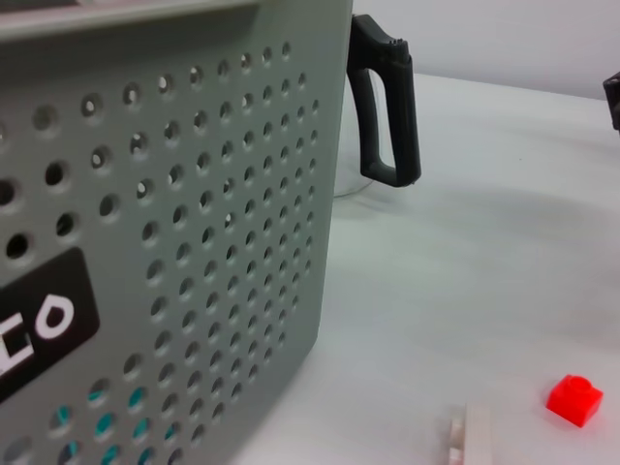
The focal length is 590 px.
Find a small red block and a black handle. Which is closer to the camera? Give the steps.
Small red block: at (575, 399), depth ≈ 23.9 cm
Black handle: at (378, 52), depth ≈ 35.6 cm
Compare the depths: 23.9 < 35.6
Closer: small red block
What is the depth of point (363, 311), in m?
0.301
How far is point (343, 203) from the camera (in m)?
0.414
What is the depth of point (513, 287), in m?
0.327
